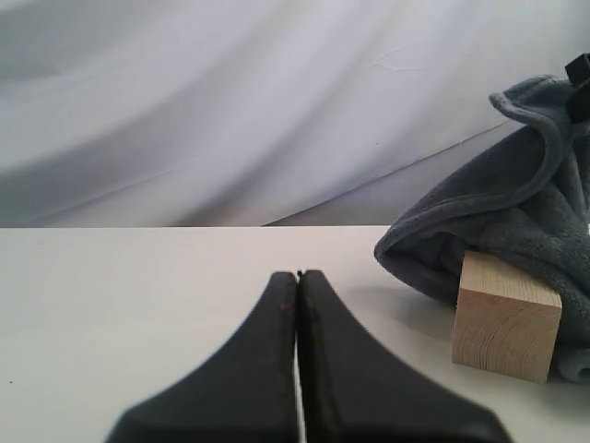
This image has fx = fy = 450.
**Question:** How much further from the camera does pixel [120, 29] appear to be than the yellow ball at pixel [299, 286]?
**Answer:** not found

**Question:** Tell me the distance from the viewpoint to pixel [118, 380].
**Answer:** 35.4 cm

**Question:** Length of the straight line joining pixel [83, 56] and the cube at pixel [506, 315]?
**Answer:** 59.0 cm

